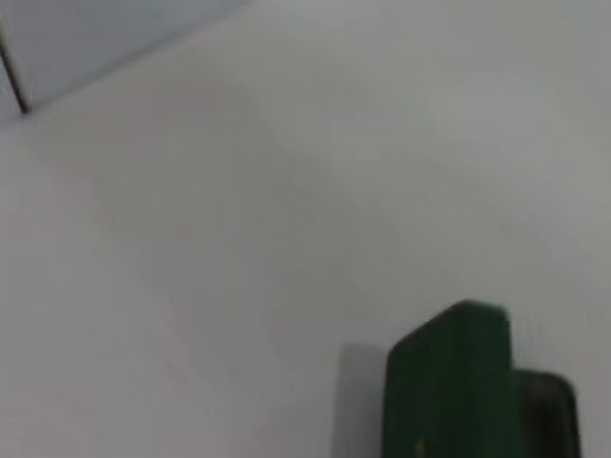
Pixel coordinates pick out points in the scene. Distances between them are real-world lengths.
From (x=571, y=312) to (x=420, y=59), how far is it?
165 mm

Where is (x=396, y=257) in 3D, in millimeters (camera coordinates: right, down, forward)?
(44, 14, 344)

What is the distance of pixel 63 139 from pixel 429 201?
0.185m

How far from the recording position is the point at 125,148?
1.182 ft

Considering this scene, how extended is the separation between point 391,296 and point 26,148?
0.191 metres

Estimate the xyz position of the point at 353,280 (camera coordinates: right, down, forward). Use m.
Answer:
(0.023, 0.024, 0.335)

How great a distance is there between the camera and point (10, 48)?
31.8 cm

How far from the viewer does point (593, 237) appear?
36.2cm

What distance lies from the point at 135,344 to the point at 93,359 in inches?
0.70

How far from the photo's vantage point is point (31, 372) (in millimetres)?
299

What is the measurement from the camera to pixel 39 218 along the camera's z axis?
33.5 cm

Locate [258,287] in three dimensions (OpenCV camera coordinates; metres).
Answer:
(-0.022, 0.027, 0.329)

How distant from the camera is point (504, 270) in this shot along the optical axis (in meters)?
0.346

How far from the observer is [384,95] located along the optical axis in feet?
1.298

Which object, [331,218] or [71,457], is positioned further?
[331,218]

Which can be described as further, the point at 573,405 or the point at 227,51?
the point at 227,51

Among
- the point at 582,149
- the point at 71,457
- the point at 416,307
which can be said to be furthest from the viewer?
the point at 582,149

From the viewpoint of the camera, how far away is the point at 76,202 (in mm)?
342

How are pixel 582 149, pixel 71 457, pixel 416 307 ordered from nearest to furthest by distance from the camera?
pixel 71 457 → pixel 416 307 → pixel 582 149

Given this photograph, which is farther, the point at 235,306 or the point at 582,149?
the point at 582,149

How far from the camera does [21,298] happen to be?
0.315 meters

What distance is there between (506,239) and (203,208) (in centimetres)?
14.9

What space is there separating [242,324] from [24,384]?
0.303 ft
